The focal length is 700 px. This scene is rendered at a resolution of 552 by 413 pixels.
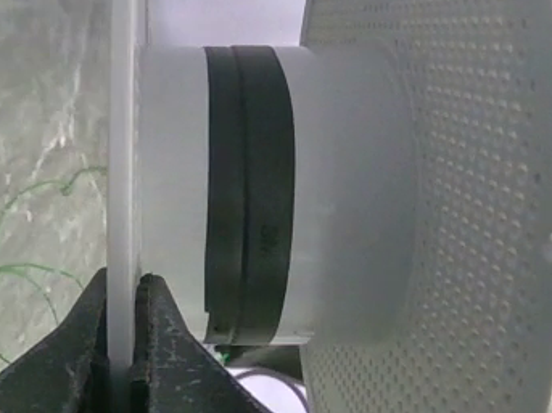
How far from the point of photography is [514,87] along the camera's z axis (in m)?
0.14

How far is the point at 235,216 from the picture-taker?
0.553ft

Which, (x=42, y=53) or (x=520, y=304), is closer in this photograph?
(x=520, y=304)

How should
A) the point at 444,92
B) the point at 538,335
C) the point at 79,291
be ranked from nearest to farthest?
1. the point at 538,335
2. the point at 444,92
3. the point at 79,291

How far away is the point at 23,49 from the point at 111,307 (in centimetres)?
44.9

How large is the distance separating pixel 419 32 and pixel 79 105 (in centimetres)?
46.0

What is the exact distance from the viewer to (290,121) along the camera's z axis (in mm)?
172

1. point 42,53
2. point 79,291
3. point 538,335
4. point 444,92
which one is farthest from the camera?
point 79,291

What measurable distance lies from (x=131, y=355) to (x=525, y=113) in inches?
3.51

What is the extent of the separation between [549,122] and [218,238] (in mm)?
75

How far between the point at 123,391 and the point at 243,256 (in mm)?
88

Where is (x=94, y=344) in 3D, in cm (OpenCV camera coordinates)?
(-2.6, 2.0, 9.8)

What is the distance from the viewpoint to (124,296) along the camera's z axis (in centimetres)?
10.5

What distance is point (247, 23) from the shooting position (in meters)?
0.74

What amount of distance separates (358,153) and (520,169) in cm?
4.2

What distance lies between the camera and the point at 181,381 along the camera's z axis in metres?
0.09

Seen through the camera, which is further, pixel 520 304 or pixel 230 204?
pixel 230 204

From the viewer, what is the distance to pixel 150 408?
0.08 metres

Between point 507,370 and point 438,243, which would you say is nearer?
point 507,370

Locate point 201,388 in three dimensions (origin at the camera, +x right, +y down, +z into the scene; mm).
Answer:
(-9, 22, 85)

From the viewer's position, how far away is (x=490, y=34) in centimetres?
15.0

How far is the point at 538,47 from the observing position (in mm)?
137

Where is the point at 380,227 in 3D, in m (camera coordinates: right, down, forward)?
(0.024, 0.005, 0.172)
